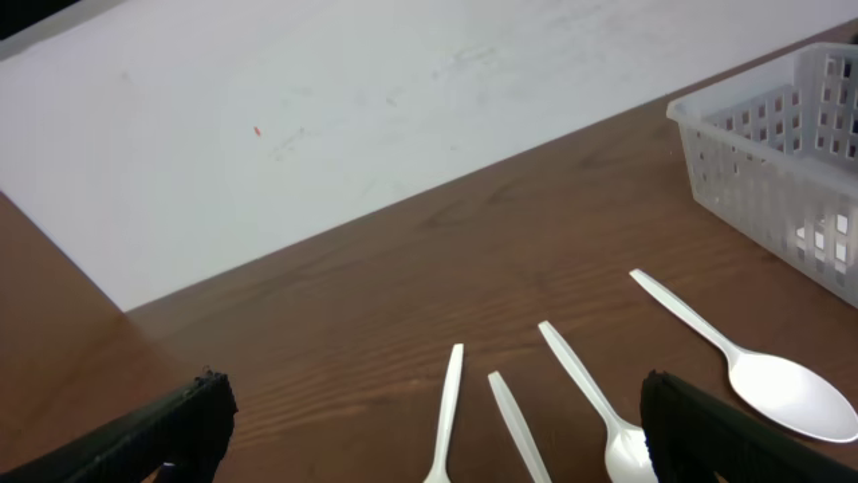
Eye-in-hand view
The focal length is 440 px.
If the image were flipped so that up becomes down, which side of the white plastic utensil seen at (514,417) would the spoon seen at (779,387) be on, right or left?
right
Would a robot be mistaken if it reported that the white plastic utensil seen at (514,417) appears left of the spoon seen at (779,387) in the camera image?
no
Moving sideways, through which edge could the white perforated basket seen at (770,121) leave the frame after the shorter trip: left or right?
right
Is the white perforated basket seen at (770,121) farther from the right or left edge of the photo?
left
